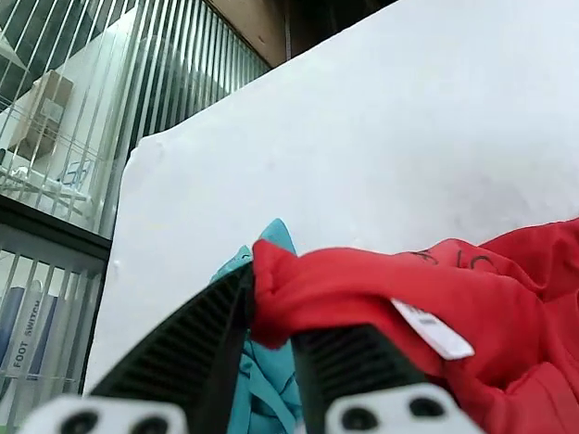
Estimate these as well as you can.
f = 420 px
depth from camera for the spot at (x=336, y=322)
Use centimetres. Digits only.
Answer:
10.5
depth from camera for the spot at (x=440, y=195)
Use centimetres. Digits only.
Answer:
37.7
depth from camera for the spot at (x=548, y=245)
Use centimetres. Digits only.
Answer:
28.3
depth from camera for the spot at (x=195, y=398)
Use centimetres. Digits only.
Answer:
8.5
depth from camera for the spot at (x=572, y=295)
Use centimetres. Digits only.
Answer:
26.1
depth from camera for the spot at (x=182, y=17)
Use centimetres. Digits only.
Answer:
117.6
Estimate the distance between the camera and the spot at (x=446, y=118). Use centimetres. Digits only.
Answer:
40.7
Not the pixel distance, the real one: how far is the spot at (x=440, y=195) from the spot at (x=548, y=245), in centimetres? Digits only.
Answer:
10.9
